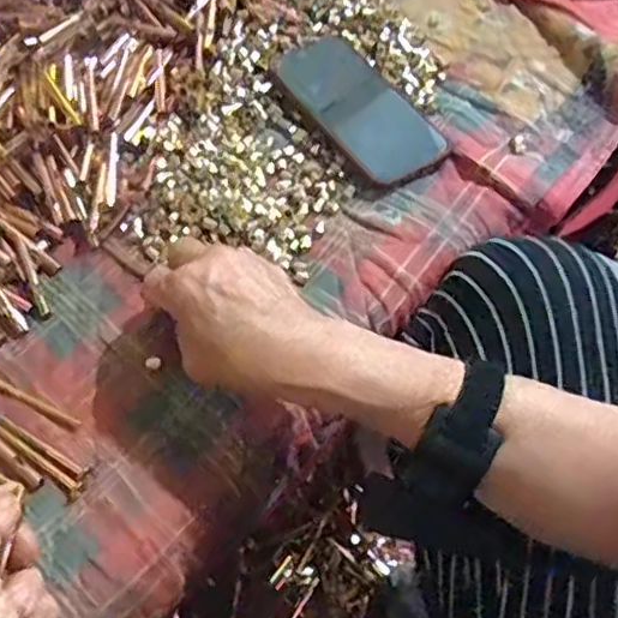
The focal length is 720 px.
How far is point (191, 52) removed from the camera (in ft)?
1.849

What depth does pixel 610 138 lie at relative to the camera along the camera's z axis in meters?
0.580

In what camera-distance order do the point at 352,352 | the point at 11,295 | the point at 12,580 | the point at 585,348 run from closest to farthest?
the point at 12,580 → the point at 352,352 → the point at 585,348 → the point at 11,295

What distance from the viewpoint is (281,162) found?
546 mm

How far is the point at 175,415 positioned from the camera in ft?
1.417

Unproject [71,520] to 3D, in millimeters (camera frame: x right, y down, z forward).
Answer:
(-132, 117, 400)

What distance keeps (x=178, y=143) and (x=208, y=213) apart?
2.58 inches

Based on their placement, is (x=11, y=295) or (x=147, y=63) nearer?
(x=11, y=295)

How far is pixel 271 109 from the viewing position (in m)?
0.573

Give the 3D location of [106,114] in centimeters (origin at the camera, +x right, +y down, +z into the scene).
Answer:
(-15.1, -14.5, 53.1)

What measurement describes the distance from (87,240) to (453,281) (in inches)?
9.92

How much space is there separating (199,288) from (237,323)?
0.094 ft

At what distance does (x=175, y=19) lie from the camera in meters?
0.569

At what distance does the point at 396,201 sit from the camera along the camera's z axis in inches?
20.82

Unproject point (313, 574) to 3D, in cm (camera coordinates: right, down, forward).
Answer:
(0.5, 25.7, 70.1)

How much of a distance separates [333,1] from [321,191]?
20.6cm

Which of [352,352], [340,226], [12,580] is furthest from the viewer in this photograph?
[340,226]

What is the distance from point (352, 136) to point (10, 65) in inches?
10.43

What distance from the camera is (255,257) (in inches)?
16.13

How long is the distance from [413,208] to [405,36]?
0.189 meters

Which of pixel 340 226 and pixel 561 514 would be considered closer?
pixel 561 514

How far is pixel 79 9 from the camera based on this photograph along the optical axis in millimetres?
579

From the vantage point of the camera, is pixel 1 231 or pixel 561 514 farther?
pixel 1 231
